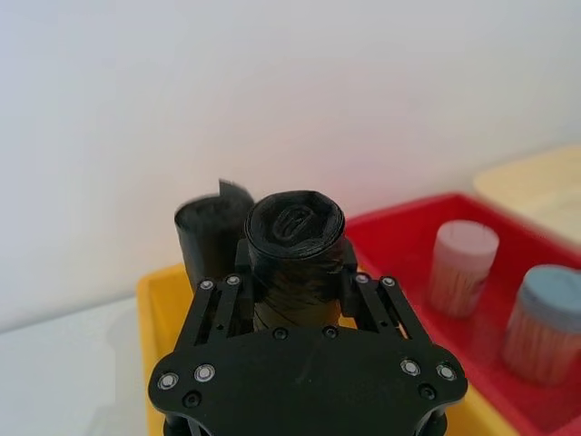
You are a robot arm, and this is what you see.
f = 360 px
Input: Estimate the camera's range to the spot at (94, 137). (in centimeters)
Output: The camera is separated from the spot at (94, 137) by 31.6 cm.
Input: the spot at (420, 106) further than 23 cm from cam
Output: Yes.
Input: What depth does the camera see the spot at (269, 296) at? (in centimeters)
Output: Along the camera's viewing axis, the spot at (269, 296) is 15.7 cm out.
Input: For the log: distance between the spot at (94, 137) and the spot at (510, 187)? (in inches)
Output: The spot at (510, 187) lies at a distance from the spot at (94, 137) of about 19.1 in.
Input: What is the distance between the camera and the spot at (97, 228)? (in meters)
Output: The spot at (97, 228) lies at roughly 0.355 m from the camera.
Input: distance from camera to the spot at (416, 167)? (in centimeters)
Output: The depth of the spot at (416, 167) is 47.2 cm.
